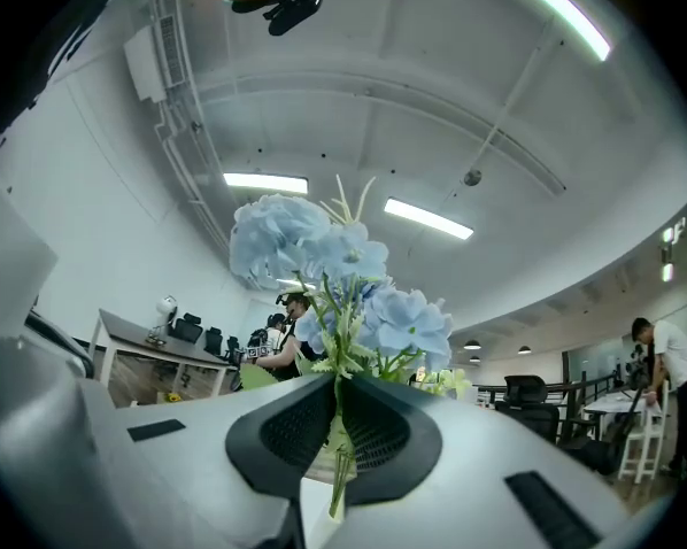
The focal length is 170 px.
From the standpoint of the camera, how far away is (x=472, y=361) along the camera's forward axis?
189.94 inches

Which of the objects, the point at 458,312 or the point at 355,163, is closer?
the point at 355,163

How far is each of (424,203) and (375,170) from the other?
993 mm

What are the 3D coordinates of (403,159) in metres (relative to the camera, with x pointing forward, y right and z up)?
(2.133, 0.841, 1.627)

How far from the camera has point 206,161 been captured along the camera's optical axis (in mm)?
2094

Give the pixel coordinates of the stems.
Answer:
(339,474)

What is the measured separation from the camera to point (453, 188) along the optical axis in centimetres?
226.9

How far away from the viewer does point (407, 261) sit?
160.20 inches

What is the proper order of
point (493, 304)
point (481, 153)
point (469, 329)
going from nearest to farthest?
point (481, 153) < point (493, 304) < point (469, 329)

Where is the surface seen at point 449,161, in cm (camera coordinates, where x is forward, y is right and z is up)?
(194.0, 144.3, 156.5)

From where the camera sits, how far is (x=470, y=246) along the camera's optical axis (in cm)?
306.1

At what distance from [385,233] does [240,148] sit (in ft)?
10.19

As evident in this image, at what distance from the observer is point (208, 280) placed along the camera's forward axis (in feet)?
11.58

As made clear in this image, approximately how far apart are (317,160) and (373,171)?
877mm

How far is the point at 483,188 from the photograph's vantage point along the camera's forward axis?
2061 millimetres

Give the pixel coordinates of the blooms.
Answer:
(330, 275)

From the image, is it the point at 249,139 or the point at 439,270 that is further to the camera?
the point at 439,270

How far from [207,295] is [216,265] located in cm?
77.1

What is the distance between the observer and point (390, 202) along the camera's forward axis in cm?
190.0
